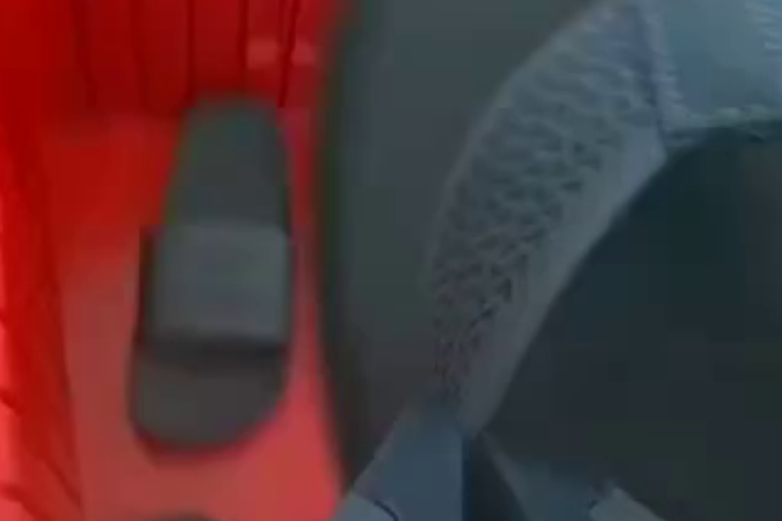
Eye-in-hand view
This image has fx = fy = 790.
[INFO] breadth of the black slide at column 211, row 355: 8.5 centimeters
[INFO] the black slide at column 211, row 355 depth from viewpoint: 44.9 centimeters
